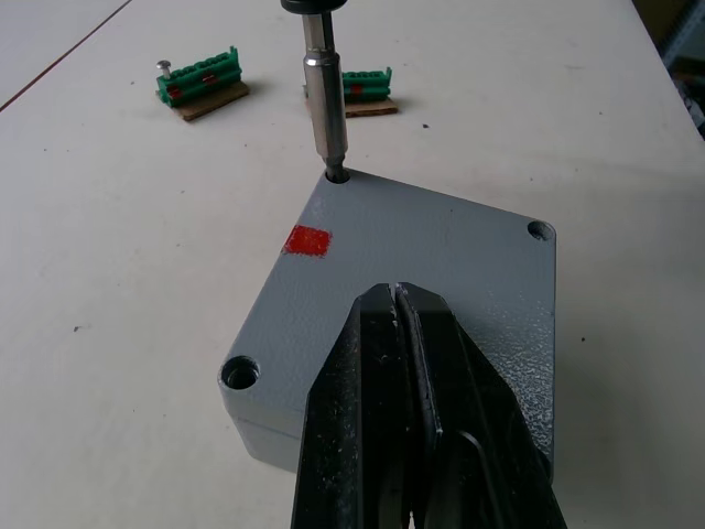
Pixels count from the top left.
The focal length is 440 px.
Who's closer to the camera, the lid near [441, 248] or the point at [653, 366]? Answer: lid near [441, 248]
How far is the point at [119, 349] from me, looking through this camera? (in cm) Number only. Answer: 15.2
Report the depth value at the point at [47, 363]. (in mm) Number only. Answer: 147
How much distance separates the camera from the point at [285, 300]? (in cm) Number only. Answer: 10.5
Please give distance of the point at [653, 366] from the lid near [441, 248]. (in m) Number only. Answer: 0.117
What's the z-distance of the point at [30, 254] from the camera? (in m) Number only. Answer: 0.172
